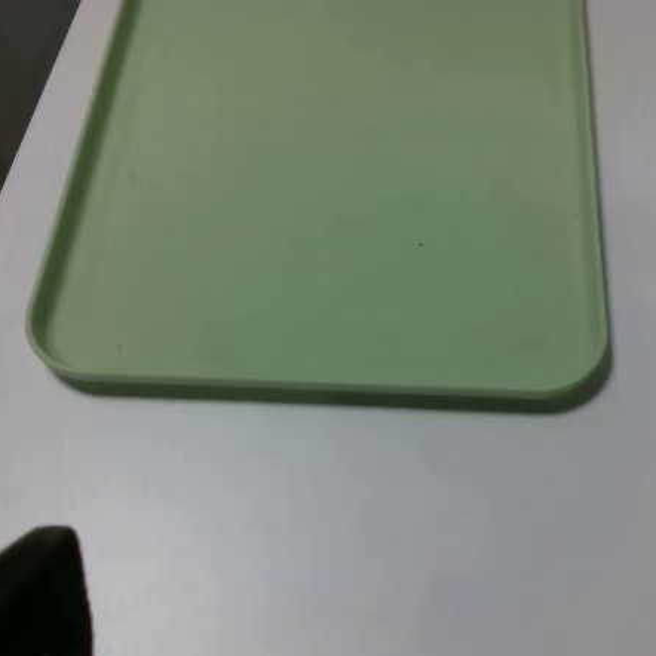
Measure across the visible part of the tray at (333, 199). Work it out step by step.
Physical size ≈ 25.9 cm
Opposite edges: (63, 202), (595, 202)
Size in pixels = 595 − 63 = 532 px
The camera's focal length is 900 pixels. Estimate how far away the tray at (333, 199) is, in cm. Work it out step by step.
Depth = focal length × physical size / size in pixels = 900 × 25.9 / 532 = 43.8 cm
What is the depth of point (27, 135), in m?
0.474
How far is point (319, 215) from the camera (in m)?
0.442
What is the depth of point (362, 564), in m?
0.352
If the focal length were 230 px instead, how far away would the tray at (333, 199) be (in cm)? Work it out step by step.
Depth = focal length × physical size / size in pixels = 230 × 25.9 / 532 = 11.2 cm
